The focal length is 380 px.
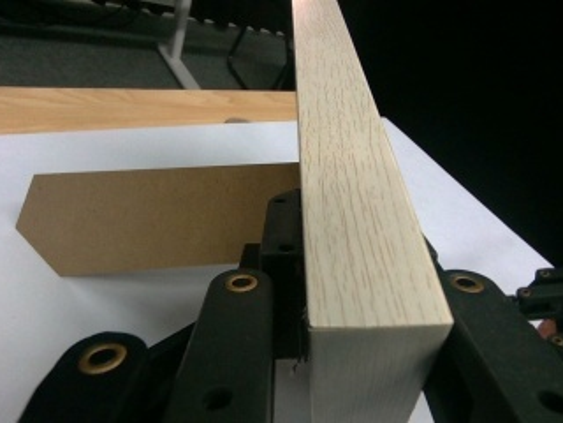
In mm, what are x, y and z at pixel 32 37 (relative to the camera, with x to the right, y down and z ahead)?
(-987, -688, 1544)

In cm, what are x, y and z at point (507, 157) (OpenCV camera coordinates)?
(57.3, -13.6, 94.0)

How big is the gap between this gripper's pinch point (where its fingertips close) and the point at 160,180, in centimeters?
14.3

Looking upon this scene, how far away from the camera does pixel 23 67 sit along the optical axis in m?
1.384

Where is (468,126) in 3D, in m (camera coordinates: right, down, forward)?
(0.515, -0.234, 1.025)

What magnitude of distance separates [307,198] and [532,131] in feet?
3.328

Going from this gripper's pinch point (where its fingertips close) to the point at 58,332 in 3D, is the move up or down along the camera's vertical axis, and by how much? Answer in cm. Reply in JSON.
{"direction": "down", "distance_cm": 5.8}

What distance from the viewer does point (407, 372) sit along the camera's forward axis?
0.226 ft

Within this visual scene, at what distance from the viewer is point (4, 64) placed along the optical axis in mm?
1364

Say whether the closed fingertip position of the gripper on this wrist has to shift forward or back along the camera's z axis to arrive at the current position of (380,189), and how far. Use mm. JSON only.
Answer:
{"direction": "back", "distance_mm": 30}

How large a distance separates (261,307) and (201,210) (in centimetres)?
16.4

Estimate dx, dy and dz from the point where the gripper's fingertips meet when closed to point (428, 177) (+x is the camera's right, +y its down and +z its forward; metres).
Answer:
(0.187, -0.054, 0.400)

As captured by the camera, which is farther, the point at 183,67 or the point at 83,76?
the point at 183,67

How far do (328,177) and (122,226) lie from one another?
0.581 ft

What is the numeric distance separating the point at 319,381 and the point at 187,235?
0.171 m

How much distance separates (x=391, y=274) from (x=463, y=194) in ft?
1.644

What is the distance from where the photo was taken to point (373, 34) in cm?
128.7

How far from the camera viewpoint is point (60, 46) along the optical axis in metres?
1.567

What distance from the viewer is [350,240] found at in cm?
7.3

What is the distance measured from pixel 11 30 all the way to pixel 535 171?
188.4 cm

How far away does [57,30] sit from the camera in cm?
164.7

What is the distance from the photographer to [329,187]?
8.4 centimetres

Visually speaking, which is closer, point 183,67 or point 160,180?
point 160,180

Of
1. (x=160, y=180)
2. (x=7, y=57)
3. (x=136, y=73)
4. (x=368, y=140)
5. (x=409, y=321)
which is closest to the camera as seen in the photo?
(x=409, y=321)

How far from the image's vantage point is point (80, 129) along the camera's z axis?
360 mm

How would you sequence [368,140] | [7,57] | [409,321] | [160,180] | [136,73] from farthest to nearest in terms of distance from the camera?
[136,73], [7,57], [160,180], [368,140], [409,321]

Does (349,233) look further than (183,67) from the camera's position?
No
